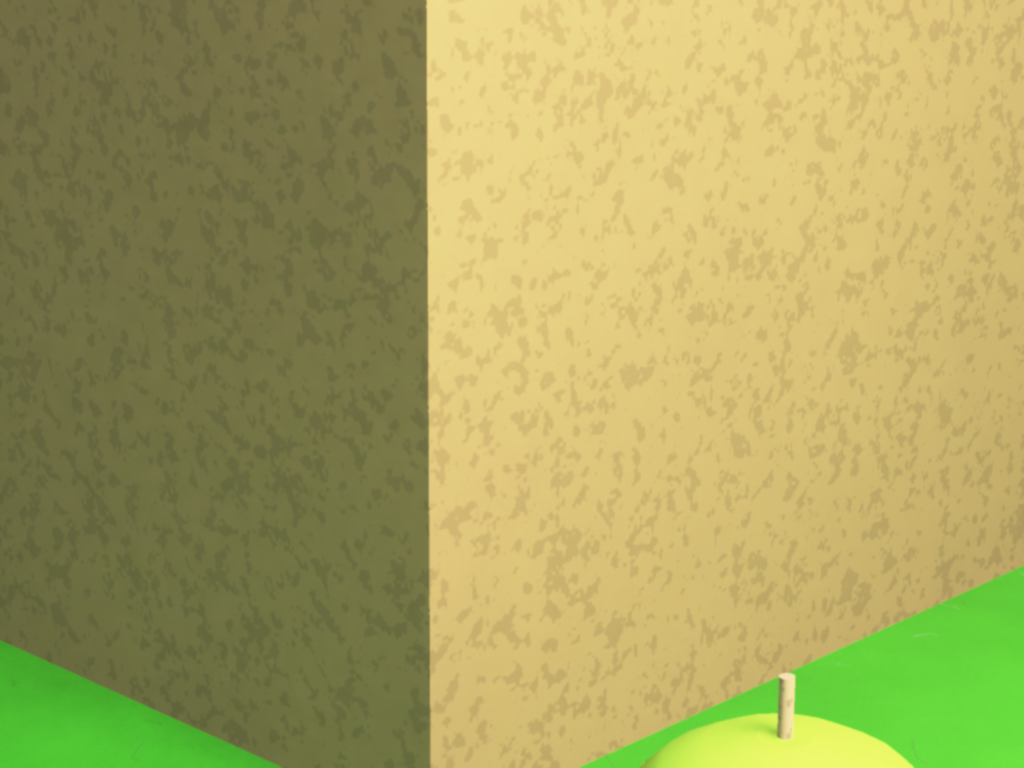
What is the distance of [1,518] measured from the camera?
1.881ft

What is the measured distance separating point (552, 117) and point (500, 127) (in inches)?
0.54

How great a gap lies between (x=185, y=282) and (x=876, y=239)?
15.3cm

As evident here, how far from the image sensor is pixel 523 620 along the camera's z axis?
19.63 inches

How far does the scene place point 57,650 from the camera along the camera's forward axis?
0.568m

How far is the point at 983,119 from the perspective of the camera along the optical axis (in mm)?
580

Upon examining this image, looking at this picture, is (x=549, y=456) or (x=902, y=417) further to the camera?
(x=902, y=417)

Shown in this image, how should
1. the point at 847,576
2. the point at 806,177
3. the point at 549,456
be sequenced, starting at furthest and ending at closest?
the point at 847,576 > the point at 806,177 > the point at 549,456

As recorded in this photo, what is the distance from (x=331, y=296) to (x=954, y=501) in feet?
0.625

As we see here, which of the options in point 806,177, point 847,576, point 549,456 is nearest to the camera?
point 549,456

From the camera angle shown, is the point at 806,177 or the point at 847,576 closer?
the point at 806,177

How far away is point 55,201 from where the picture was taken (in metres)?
0.535

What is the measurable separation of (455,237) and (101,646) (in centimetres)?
14.7

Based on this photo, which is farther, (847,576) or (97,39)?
(847,576)

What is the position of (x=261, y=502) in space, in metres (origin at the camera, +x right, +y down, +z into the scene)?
(-0.049, 0.023, 0.507)

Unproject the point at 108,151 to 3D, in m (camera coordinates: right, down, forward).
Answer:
(-0.081, -0.047, 0.518)

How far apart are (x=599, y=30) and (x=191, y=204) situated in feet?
0.289

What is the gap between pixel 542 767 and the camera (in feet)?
1.680

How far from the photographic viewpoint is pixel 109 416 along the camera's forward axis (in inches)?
21.13

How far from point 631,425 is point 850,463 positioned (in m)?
0.078

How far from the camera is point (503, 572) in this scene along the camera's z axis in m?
0.492

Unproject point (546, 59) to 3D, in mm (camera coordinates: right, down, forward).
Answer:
(6, -59, 471)

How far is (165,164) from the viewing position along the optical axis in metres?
0.506
